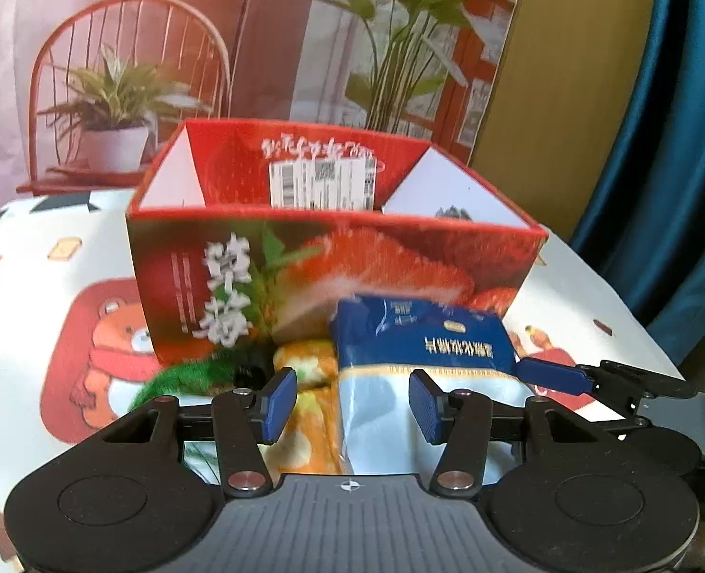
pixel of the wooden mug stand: can't see any wooden mug stand
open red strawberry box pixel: (328, 261)
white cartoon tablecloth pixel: (49, 304)
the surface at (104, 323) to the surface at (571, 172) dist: 893 millimeters
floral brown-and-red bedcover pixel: not visible
